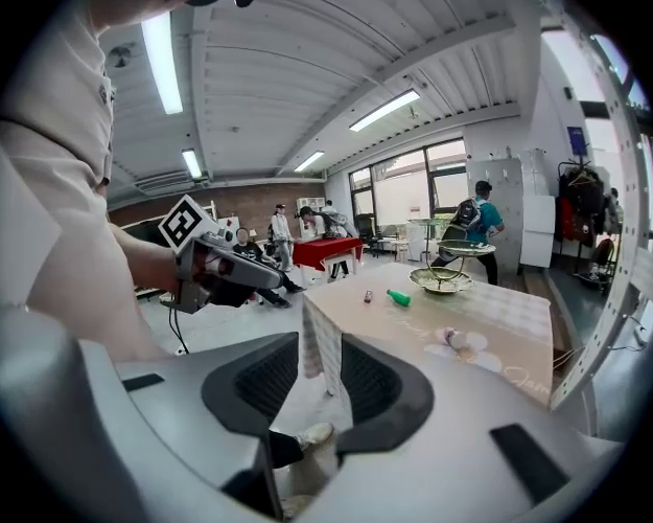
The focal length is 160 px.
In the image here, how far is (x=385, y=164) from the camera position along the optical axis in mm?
3821

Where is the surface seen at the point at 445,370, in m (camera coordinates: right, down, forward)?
(0.240, 0.220, 0.239)

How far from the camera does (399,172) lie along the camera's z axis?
139.43 inches

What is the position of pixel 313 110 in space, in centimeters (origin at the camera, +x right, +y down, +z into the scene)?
(-19.5, -253.6, 203.1)

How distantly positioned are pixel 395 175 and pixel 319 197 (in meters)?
2.800

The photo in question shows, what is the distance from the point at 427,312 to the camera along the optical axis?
433mm

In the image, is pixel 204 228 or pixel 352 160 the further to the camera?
pixel 352 160

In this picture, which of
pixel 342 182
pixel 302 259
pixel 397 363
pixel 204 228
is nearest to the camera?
pixel 397 363

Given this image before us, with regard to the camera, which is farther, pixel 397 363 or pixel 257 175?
pixel 257 175

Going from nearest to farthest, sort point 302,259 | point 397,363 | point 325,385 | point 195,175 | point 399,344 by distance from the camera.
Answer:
point 397,363, point 399,344, point 325,385, point 302,259, point 195,175

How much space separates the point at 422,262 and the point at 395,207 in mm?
1617

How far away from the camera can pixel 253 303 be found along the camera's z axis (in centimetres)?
223.0

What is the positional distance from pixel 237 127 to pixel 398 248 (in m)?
4.058

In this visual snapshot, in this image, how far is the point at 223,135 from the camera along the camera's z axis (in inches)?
81.86

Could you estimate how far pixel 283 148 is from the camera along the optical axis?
10.536ft

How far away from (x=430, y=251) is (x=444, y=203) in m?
1.126

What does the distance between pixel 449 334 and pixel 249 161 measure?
15.906 ft

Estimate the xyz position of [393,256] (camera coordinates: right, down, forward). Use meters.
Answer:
(1.649, -0.112, 3.737)

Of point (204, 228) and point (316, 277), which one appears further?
point (316, 277)

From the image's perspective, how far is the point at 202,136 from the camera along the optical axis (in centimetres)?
174.6

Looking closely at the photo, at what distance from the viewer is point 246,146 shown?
9.010 feet

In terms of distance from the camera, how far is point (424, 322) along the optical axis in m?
0.392

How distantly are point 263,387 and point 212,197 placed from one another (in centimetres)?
545.9
